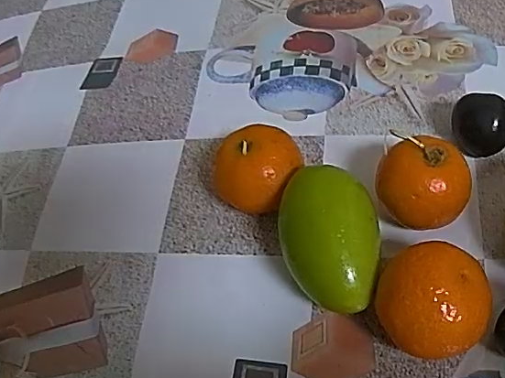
How about the green fruit at pixel column 324, row 219, does it exceed 2.4 inches across?
No.
Estimate depth: the green fruit at pixel column 324, row 219. Answer in inches. Round it. Tell me briefly.
The green fruit at pixel column 324, row 219 sits about 7 inches away.
The green fruit at pixel column 324, row 219 — real length, in inches? Round it. Tell me briefly.
Looks like 2 inches.
